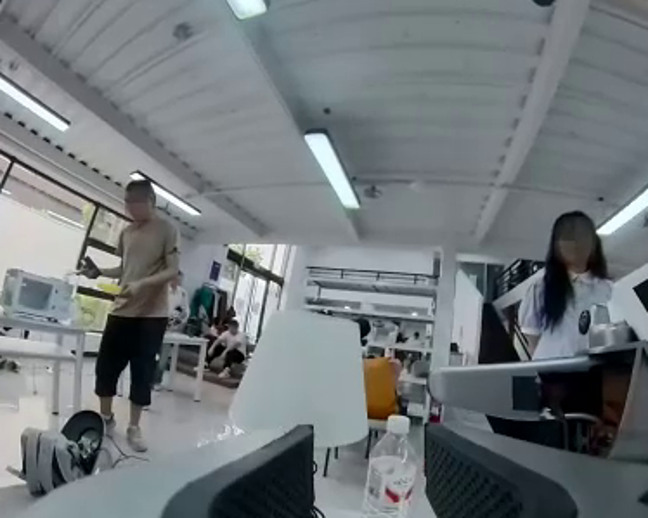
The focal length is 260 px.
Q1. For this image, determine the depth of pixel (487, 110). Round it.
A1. about 181 centimeters

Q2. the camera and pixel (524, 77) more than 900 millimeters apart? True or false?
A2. true

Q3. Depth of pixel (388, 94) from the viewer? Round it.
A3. about 198 centimeters

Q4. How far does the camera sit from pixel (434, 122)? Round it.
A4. about 212 centimeters

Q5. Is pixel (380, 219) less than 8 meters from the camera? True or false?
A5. true

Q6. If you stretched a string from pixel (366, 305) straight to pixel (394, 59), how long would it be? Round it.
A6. about 298 centimeters

